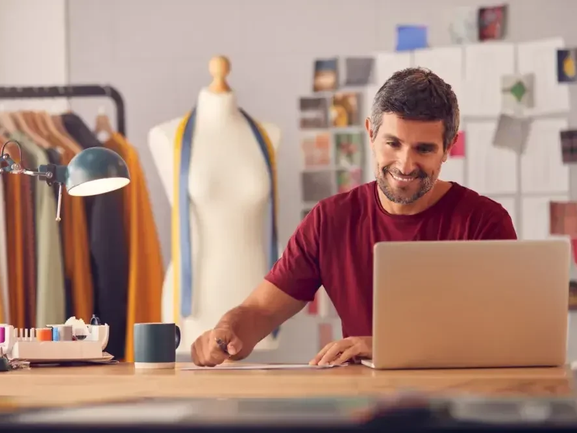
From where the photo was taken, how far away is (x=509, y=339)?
104 inches

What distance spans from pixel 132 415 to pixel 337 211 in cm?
338

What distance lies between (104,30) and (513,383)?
512cm

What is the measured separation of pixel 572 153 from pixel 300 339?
1296mm

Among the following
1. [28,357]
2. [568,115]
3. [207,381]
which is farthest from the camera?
[568,115]

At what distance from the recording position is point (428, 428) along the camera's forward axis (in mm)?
775

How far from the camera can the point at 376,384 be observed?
2182mm

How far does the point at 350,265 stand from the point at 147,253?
2063 mm

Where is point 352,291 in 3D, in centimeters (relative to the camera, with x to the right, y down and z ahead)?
(16, 18, 418)

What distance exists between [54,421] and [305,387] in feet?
4.40

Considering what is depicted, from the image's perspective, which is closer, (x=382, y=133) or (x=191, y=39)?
(x=382, y=133)

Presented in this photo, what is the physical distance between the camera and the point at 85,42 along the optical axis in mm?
7047

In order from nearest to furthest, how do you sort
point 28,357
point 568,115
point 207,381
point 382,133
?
point 207,381 → point 28,357 → point 382,133 → point 568,115

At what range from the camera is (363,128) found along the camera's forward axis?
6715 mm

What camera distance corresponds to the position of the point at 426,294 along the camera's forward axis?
258 centimetres

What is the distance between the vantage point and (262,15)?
22.7ft

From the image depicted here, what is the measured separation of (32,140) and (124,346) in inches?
32.7

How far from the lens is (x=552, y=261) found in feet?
8.56

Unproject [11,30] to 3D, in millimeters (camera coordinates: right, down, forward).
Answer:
(-1172, -788, 7160)

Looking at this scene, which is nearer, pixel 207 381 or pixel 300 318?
pixel 207 381

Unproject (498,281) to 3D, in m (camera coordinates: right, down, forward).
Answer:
(0.32, 0.10, 2.60)

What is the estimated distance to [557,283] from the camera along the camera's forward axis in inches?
103

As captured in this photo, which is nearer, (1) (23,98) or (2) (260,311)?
(2) (260,311)
